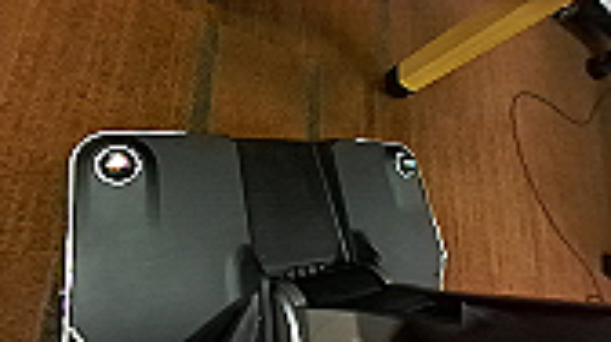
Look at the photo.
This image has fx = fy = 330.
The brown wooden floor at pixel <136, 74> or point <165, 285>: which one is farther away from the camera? In terms of distance to the camera, between the brown wooden floor at pixel <136, 74> and point <165, 285> the larger belongs to the brown wooden floor at pixel <136, 74>.
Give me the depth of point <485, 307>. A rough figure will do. The photo places point <485, 307> at a depth of 10 in.
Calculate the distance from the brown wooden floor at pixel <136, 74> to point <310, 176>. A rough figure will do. In the real scene, the brown wooden floor at pixel <136, 74> and point <310, 176> are separated by 19 in, point to point.
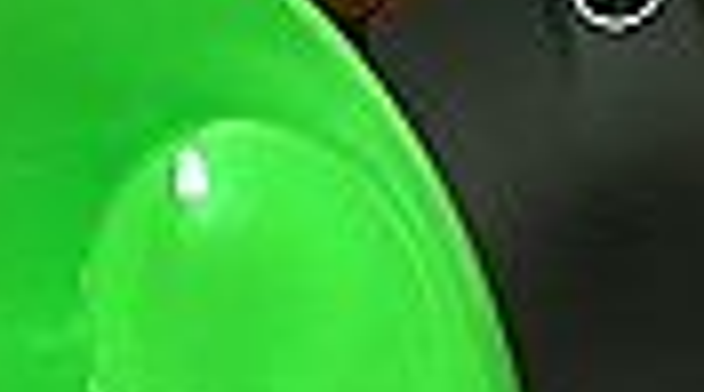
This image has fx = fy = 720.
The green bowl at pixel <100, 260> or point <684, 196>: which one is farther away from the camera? In terms of distance to the camera, between the green bowl at pixel <100, 260> and point <684, 196> the larger belongs to point <684, 196>.
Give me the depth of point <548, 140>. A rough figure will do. The photo places point <548, 140> at a depth of 18 in.
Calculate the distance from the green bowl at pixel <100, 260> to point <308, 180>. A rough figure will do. In the real scene, the green bowl at pixel <100, 260> and point <308, 180> are separated by 3 in, point to point.
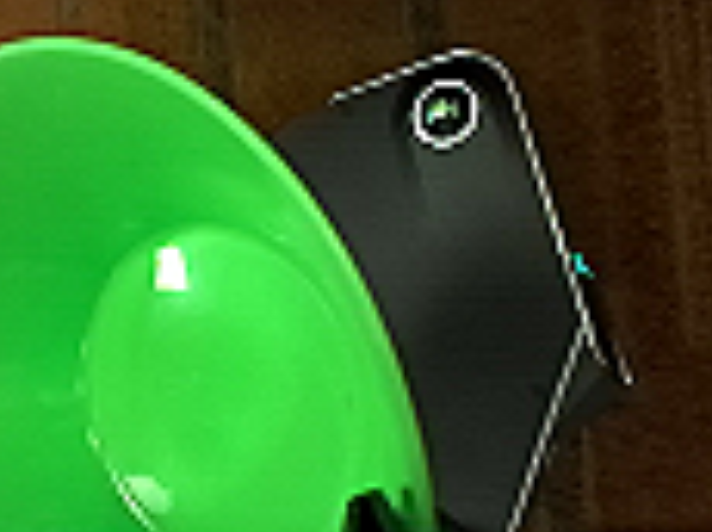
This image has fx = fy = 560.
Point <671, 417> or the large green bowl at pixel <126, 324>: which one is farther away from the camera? In terms of distance to the camera, between point <671, 417> and the large green bowl at pixel <126, 324> the larger belongs to point <671, 417>.
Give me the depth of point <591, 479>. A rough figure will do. The photo places point <591, 479> at a depth of 28 in.
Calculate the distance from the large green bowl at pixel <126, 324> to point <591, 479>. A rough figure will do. In the real scene, the large green bowl at pixel <126, 324> and point <591, 479> are separated by 27 in, point to point.
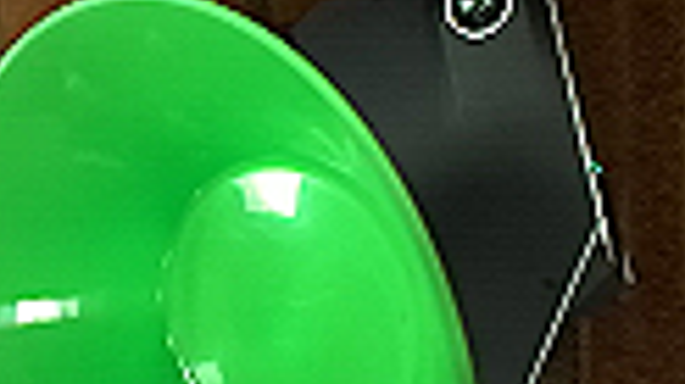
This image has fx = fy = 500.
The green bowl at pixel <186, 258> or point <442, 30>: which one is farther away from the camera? In terms of distance to the camera, between the green bowl at pixel <186, 258> and point <442, 30> the larger belongs to point <442, 30>.
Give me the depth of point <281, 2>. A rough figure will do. The photo places point <281, 2> at a depth of 31 in.
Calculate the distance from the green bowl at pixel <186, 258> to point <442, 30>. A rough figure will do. In the real scene, the green bowl at pixel <186, 258> and point <442, 30> are separated by 13 in, point to point.
